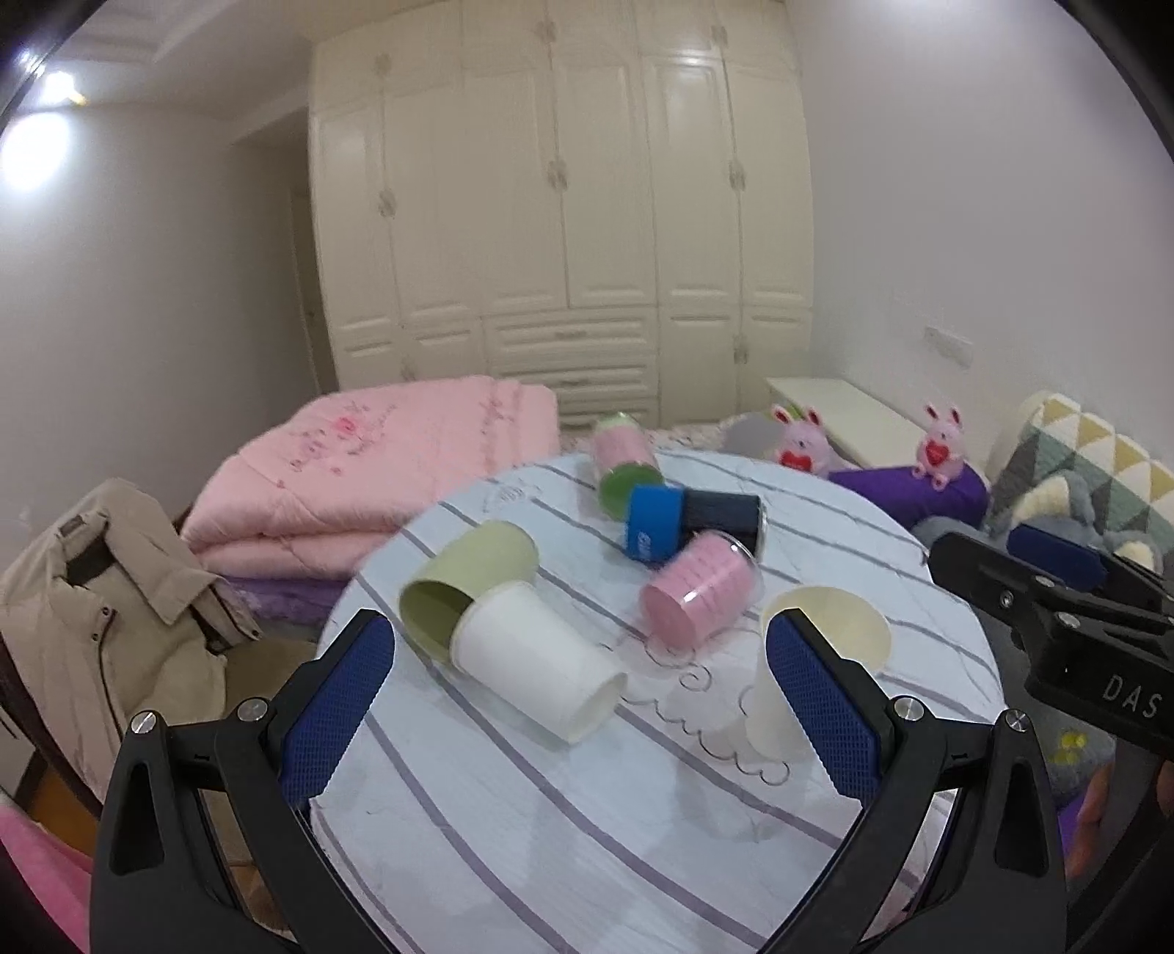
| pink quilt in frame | True |
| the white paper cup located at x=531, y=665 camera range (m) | 0.226 |
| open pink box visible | False |
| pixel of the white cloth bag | Not in frame |
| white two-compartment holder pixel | No white two-compartment holder in view |
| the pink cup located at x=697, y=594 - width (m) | 0.085 |
